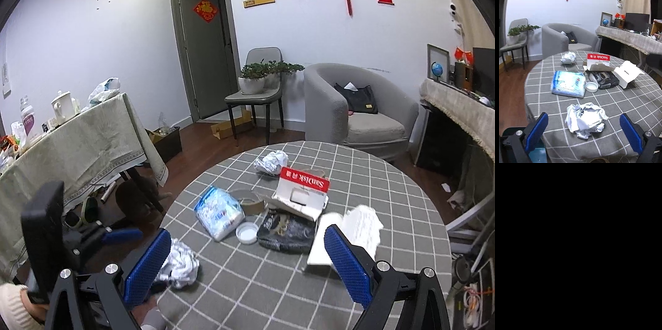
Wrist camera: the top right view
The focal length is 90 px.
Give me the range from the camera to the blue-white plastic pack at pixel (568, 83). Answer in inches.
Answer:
8.0
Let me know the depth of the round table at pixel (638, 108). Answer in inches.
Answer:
7.4
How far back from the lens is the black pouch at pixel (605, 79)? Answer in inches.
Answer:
9.4
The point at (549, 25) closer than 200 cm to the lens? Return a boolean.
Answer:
True
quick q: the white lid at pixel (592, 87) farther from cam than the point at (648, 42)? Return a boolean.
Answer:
False
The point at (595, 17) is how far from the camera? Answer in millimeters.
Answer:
1469
